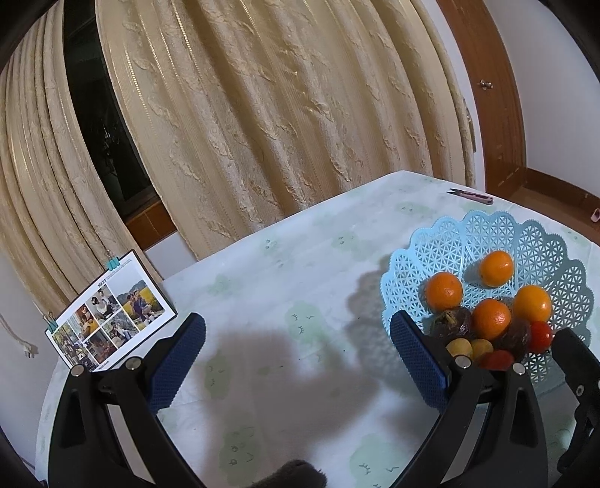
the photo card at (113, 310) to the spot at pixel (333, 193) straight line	66 cm.
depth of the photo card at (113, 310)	30 cm.
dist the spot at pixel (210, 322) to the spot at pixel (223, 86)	63 cm.
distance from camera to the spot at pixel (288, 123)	64 cm.
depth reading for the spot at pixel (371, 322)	22 cm.
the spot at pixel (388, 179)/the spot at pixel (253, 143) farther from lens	The spot at pixel (253, 143).
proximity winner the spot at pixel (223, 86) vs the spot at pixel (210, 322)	The spot at pixel (210, 322).
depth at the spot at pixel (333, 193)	71 cm.
